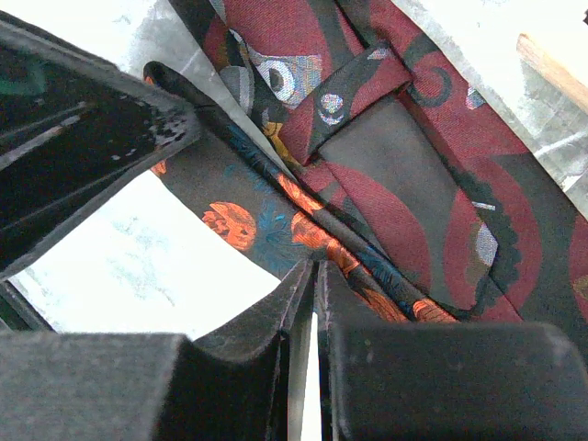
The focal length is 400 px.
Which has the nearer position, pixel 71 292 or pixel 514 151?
pixel 514 151

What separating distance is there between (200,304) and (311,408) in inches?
2.80

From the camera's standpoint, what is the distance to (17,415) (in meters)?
0.03

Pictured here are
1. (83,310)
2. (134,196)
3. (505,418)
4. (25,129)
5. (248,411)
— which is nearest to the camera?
(505,418)

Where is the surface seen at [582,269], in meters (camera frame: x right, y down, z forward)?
(0.084, 0.014, 0.108)

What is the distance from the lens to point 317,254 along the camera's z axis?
0.473 ft

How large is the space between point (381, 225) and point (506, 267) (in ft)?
0.14

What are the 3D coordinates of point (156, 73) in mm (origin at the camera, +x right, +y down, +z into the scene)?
(-55, -60, 167)

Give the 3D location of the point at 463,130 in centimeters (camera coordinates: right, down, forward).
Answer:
(5.0, -2.7, 11.3)

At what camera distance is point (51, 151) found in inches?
4.21

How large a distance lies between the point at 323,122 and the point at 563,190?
0.237 feet

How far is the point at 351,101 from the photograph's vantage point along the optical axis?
0.375 ft

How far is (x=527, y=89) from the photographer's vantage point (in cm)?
10.9

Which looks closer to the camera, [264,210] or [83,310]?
[264,210]

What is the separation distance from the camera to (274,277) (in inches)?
6.14

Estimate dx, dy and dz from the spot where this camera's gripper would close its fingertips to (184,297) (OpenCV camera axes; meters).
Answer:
(-0.062, 0.020, 0.052)

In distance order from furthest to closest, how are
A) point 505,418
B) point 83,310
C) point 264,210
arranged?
1. point 83,310
2. point 264,210
3. point 505,418

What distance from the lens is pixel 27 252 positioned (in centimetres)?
10.3

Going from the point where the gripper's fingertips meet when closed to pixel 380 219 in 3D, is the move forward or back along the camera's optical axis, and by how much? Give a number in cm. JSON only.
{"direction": "back", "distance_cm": 2.2}

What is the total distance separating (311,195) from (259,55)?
0.164 ft

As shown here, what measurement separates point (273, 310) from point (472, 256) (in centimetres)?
6.4

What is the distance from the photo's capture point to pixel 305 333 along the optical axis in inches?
4.80

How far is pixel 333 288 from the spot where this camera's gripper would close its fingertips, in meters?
0.04

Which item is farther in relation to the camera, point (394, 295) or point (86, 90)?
point (394, 295)

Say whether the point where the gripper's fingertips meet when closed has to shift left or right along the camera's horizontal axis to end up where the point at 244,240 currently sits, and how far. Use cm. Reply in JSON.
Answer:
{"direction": "left", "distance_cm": 2.7}

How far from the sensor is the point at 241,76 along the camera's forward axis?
0.14 meters

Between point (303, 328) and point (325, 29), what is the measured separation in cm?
8.7
